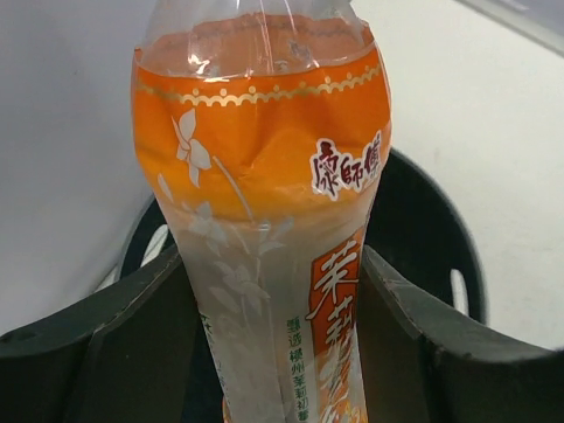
Estimate how far the surface at (209, 77) lies from the bottle at pixel (272, 209) in the physical scene. (in centimetres) A rough figure will do. Say it as you would aloud.
Answer: three centimetres
Estimate how far the surface at (387, 177) lies from the surface at (443, 378) in the physical scene. (in centimetres) A rough figure will do. Say it as you would aloud.
Answer: twenty-one centimetres
Estimate how far the surface at (290, 44) lies from the surface at (30, 131) in the physical scene. (in centimetres) A rough figure will do. Say it as you would aloud.
Answer: thirty centimetres
Estimate how far the surface at (175, 269) lies from the surface at (154, 152) in the physical scene. (in centimetres) A rough figure will do. Say it as you would aloud.
Answer: three centimetres
Can you tell me which is farther away, the surface at (175, 269) or the bottle at pixel (272, 209)?
Answer: the surface at (175, 269)
which one is more distant the surface at (30, 131) or the surface at (387, 177)
Answer: the surface at (30, 131)
